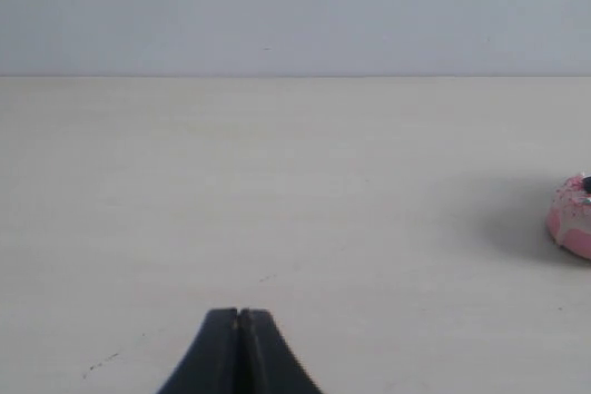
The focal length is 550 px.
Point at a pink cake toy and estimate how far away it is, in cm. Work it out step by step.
Location: (574, 215)
Endpoints: (570, 178), (570, 252)
Apparent size = 252 − 178 = 74 px
Physical size ≈ 5.0 cm
Depth = focal length × physical size ÷ apparent size = 550 × 5.0 ÷ 74 = 37.2 cm
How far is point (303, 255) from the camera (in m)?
0.392
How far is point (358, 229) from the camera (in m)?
0.413
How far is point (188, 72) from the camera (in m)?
0.669
